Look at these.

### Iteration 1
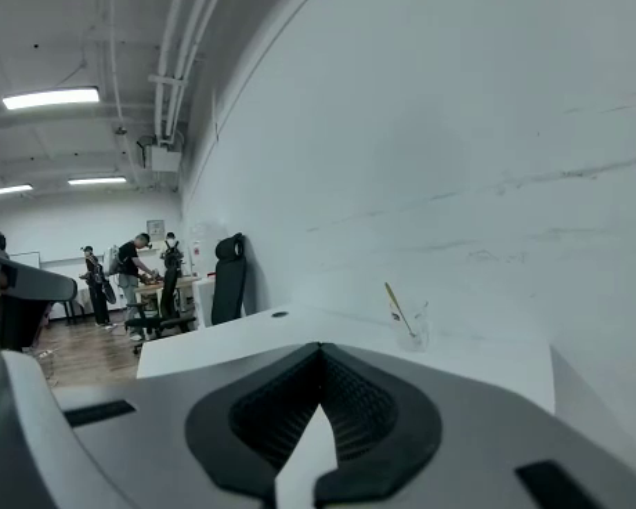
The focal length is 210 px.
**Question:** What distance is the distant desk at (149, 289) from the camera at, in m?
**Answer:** The picture puts the distant desk at (149, 289) at a depth of 2.552 meters.


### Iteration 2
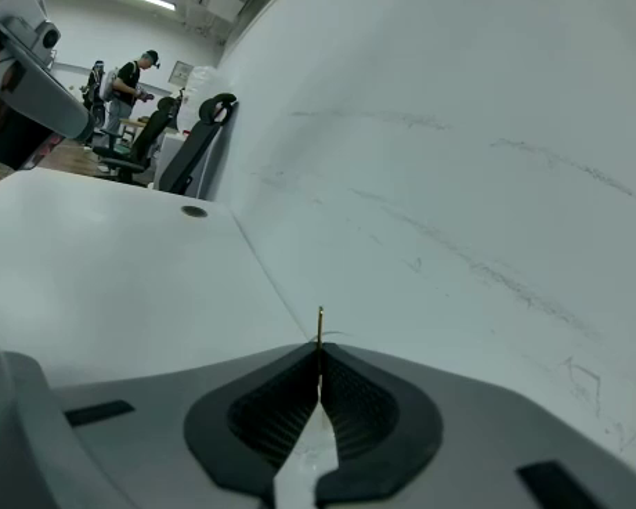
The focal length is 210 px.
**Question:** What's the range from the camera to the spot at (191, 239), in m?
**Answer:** From the lens, the spot at (191, 239) is about 0.383 meters away.

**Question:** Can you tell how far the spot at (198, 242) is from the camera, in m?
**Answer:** In this image, the depth of the spot at (198, 242) is roughly 0.387 meters.

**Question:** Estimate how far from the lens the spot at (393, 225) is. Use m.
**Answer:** The distance from the camera to the spot at (393, 225) is 0.213 meters.

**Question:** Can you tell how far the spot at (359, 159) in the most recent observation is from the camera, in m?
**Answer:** The range from the camera to the spot at (359, 159) in the most recent observation is 0.254 meters.

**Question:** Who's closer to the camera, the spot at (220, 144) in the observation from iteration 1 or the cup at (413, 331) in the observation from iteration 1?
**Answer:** Depth-wise, of the spot at (220, 144) in the observation from iteration 1 and the cup at (413, 331) in the observation from iteration 1, the nearer is the cup at (413, 331) in the observation from iteration 1.

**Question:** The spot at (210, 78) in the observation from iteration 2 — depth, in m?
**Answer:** The estimated depth of the spot at (210, 78) in the observation from iteration 2 from the camera is 1.021 meters.

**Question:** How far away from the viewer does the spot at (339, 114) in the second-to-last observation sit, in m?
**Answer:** The spot at (339, 114) in the second-to-last observation sits 0.585 meters from the camera.

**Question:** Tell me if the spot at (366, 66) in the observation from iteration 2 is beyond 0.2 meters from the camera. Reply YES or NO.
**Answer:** YES

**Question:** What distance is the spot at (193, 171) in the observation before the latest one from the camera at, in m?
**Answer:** Measured from the camera, the spot at (193, 171) in the observation before the latest one is 2.998 meters away.

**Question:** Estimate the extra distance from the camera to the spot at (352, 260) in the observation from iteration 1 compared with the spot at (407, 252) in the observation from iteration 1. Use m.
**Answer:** The spot at (352, 260) in the observation from iteration 1 is farther from the camera than the spot at (407, 252) in the observation from iteration 1 by 0.149 meters.

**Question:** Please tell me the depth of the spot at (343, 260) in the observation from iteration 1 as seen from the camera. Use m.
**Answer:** Measured from the camera, the spot at (343, 260) in the observation from iteration 1 is 0.670 meters away.

